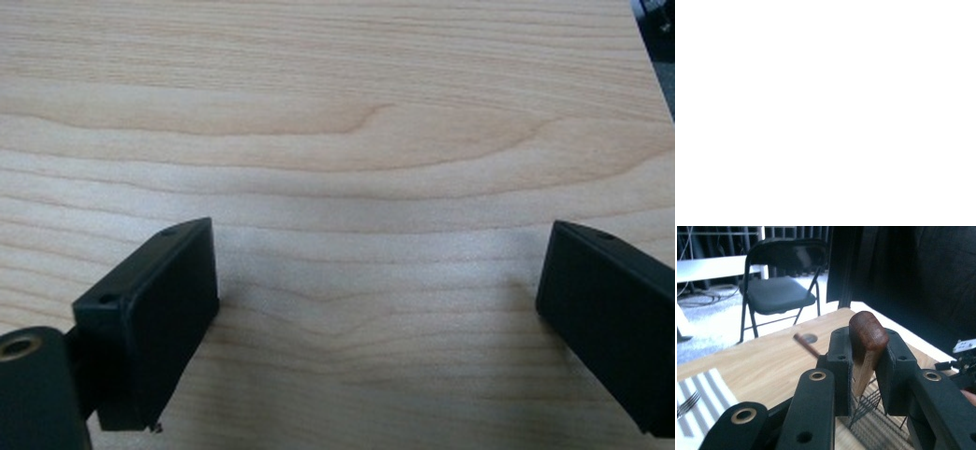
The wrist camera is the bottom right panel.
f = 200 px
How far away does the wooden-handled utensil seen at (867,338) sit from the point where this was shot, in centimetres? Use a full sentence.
From the viewpoint of this photo, the wooden-handled utensil seen at (867,338) is 8.7 centimetres away.
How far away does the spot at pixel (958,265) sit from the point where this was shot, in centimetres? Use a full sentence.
From the viewpoint of this photo, the spot at pixel (958,265) is 110.7 centimetres away.
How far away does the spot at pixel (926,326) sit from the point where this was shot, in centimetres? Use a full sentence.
From the viewpoint of this photo, the spot at pixel (926,326) is 137.9 centimetres away.
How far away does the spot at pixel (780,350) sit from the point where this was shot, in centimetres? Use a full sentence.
From the viewpoint of this photo, the spot at pixel (780,350) is 55.6 centimetres away.
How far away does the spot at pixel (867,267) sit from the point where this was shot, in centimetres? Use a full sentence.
From the viewpoint of this photo, the spot at pixel (867,267) is 160.5 centimetres away.
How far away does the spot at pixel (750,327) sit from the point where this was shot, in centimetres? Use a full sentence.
From the viewpoint of this photo, the spot at pixel (750,327) is 159.8 centimetres away.
